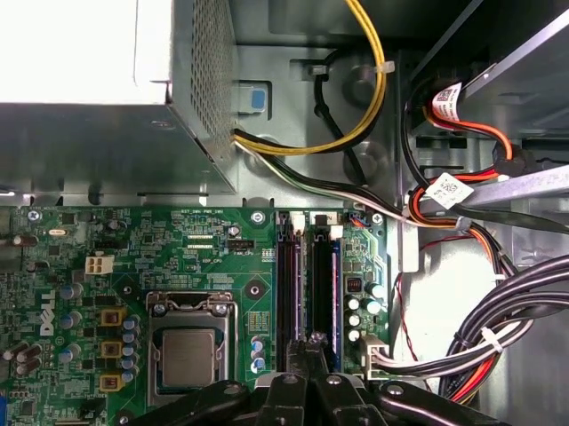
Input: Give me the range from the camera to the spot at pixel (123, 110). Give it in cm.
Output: 8cm, roughly.
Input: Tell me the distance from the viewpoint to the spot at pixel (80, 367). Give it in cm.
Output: Roughly 20cm.
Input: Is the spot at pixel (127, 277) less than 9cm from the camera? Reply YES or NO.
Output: NO
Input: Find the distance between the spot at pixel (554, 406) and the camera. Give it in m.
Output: Roughly 0.23m.
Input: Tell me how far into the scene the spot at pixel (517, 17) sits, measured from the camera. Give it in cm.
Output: Close to 13cm.
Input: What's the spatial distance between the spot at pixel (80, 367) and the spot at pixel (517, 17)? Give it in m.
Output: 0.27m or so.
